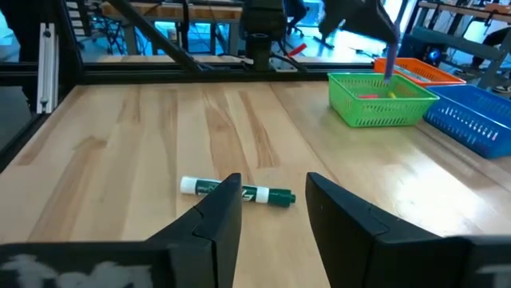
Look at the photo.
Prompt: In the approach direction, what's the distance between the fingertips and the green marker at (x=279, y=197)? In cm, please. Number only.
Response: 13.5

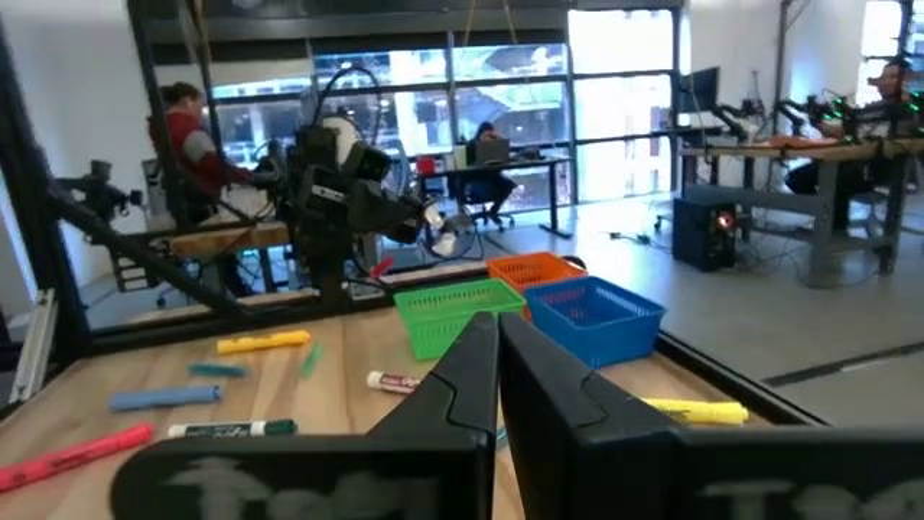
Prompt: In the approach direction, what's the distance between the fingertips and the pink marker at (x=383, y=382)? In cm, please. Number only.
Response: 32.6

